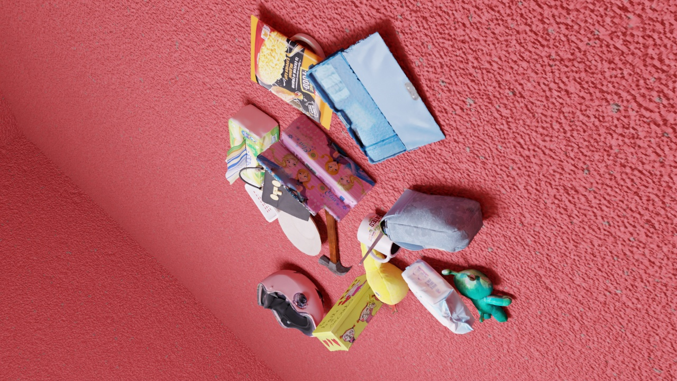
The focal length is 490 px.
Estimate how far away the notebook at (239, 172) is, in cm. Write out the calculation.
Edge pixels: (225, 176), (263, 186)
Real size ≈ 11.3 cm
Size in the image = √((263 − 225)² + (186 − 176)²) = 39 px
Depth = focal length × real size ÷ size in the image = 490 × 11.3 ÷ 39 = 142.0 cm
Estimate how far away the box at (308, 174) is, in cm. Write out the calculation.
Edge pixels: (281, 132), (356, 204)
Real size ≈ 22.6 cm
Size in the image = √((356 − 281)² + (204 − 132)²) = 104 px
Depth = focal length × real size ÷ size in the image = 490 × 22.6 ÷ 104 = 106.5 cm
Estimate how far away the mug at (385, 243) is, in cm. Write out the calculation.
Edge pixels: (362, 220), (388, 261)
Real size ≈ 11.4 cm
Size in the image = √((388 − 362)² + (261 − 220)²) = 49 px
Depth = focal length × real size ÷ size in the image = 490 × 11.4 ÷ 49 = 114.0 cm
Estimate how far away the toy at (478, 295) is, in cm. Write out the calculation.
Edge pixels: (441, 271), (506, 320)
Real size ≈ 17.7 cm
Size in the image = √((506 − 441)² + (320 − 271)²) = 81 px
Depth = focal length × real size ÷ size in the image = 490 × 17.7 ÷ 81 = 107.1 cm
